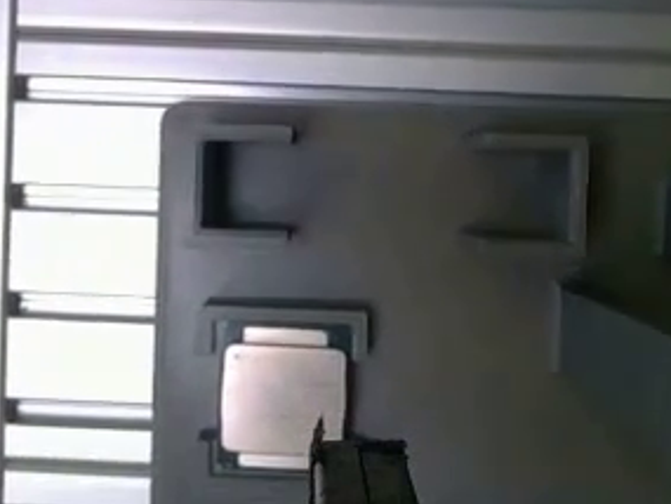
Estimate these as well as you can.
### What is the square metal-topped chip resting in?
It is resting in a bracketed slot on the dark grey plate.

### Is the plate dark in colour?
Yes, it's dark grey.

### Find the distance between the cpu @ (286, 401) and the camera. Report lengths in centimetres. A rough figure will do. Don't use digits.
Thirty-two centimetres

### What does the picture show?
A gripper is over a dark grey fixture plate that holds a square metal-topped chip, with metal rails along the top and bright slats at the left.

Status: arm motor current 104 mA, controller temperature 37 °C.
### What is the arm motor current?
The arm motor current is 104 mA.

